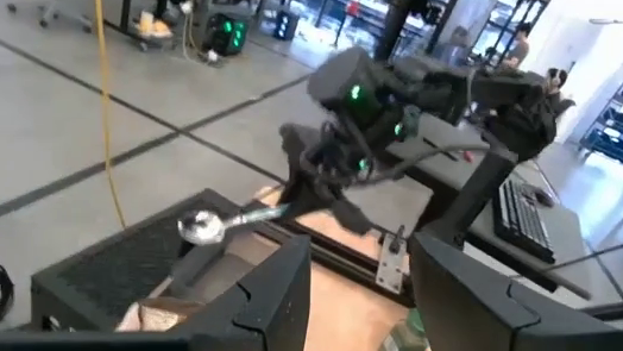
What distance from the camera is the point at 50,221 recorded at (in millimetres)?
1708

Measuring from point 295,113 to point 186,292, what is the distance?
11.464 ft

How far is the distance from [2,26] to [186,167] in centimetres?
232.9

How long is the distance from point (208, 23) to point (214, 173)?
2.482m

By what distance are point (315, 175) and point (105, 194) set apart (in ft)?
6.074

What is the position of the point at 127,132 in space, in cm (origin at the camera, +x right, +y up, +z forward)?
(-120.7, 28.1, 256.1)

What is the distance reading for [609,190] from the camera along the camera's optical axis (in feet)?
15.485

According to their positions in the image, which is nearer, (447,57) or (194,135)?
(447,57)

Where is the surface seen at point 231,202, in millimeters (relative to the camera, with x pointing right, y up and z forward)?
(-266, -91, 1289)

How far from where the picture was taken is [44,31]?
3489 mm

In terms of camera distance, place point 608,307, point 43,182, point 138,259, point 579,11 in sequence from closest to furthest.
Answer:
point 608,307
point 138,259
point 43,182
point 579,11

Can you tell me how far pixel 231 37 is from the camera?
15.111ft

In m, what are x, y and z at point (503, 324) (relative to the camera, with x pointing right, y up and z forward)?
(0.030, -0.023, 0.059)

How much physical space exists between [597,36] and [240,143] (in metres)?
4.376

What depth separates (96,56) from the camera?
3.428 m

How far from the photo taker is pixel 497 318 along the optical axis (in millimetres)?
61

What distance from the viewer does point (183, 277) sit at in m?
0.548

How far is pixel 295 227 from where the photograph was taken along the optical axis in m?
0.795

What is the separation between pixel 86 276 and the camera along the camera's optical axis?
867mm

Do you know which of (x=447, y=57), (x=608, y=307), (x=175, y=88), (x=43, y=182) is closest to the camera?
(x=608, y=307)

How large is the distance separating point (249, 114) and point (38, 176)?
72.11 inches

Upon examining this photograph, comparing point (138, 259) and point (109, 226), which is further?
point (109, 226)
